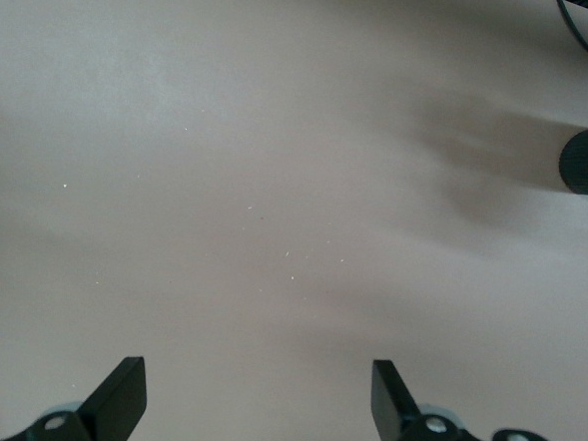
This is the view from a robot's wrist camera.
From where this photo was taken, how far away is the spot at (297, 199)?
The spot at (297, 199) is at a depth of 56.1 centimetres.

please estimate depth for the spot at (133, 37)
From the viewpoint of this photo, the spot at (133, 37) is 52.7 centimetres away.

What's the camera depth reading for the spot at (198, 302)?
The spot at (198, 302) appears at a camera distance of 57.4 centimetres.

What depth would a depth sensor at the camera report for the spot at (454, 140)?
The spot at (454, 140) is at a depth of 55.9 centimetres.

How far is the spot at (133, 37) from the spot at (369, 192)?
The spot at (369, 192) lies at a distance from the spot at (133, 37) of about 39.3 centimetres.

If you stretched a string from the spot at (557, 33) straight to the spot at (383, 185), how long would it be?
A string stretched from the spot at (557, 33) to the spot at (383, 185) would measure 31.8 centimetres.

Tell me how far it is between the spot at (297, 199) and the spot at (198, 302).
A string stretched from the spot at (297, 199) to the spot at (198, 302) would measure 21.5 centimetres.

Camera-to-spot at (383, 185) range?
The spot at (383, 185) appears at a camera distance of 56.3 centimetres.

